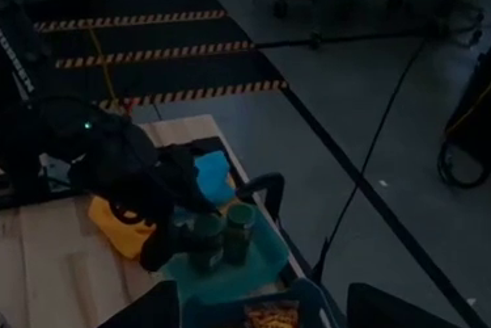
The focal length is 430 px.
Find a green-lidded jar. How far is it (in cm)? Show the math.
Location: (242, 211)
Opposite edges: (230, 262), (244, 203)
Size in pixels = √((244 - 230)² + (262 - 203)²) = 61 px
Real size ≈ 9.6 cm
Distance from the camera = focal length · real size / size in pixels = 430 · 9.6 / 61 = 67.7 cm
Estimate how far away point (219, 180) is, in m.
0.771
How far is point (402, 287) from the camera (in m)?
1.764
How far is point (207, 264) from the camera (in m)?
0.669
